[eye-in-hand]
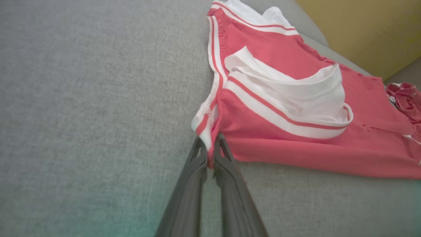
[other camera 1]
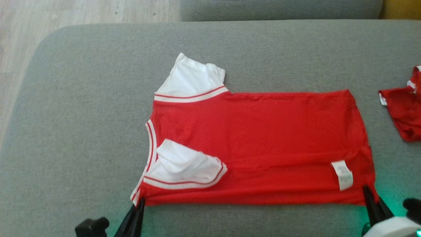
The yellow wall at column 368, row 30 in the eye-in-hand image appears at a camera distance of 22.9 inches.
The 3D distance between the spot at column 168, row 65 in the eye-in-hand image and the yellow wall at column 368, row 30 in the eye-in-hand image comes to 33.3 inches.
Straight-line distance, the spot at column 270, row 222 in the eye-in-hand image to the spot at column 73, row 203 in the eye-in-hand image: 4.9 inches.
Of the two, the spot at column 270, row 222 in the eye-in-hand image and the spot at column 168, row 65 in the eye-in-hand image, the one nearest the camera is the spot at column 270, row 222 in the eye-in-hand image.
